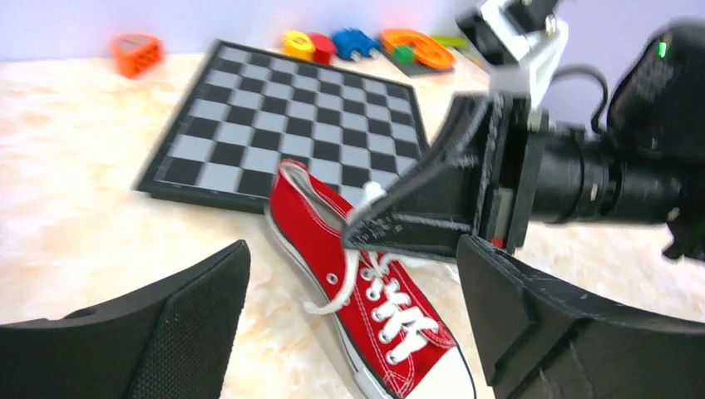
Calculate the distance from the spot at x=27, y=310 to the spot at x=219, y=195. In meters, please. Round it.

0.16

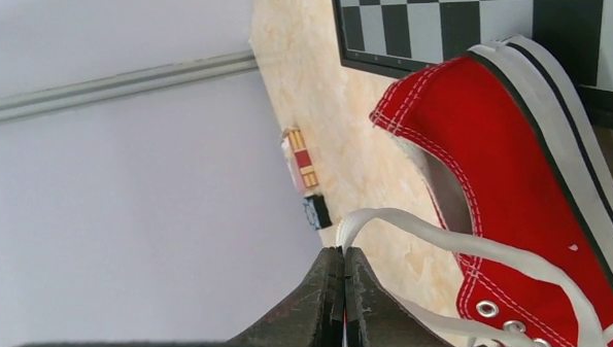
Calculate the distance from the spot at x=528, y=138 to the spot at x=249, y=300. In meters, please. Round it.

0.66

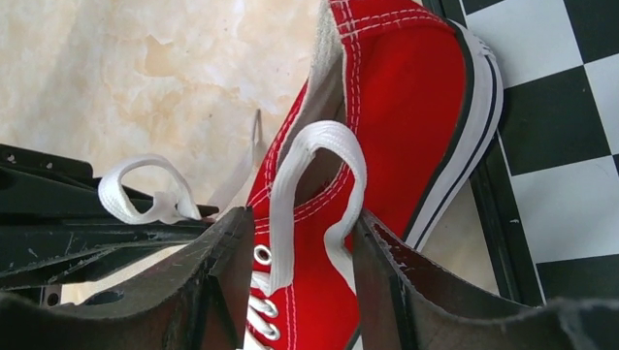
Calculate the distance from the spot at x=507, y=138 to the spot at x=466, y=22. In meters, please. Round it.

0.05

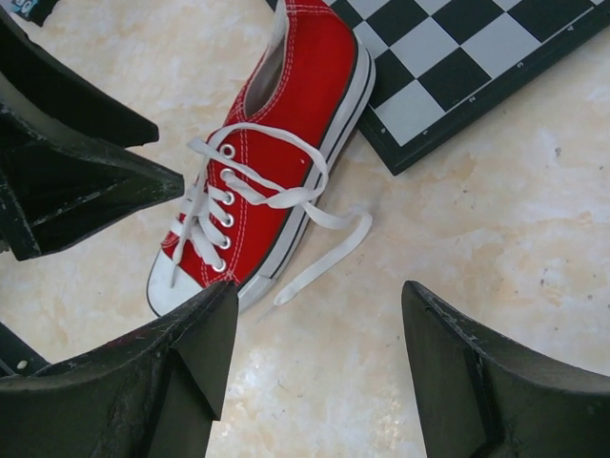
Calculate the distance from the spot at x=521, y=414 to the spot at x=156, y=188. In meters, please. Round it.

0.21

